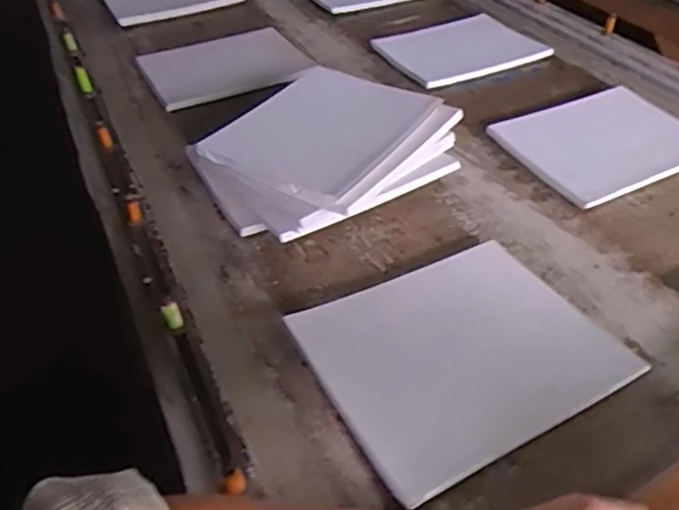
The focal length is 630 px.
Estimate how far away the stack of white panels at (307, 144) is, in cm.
85.4
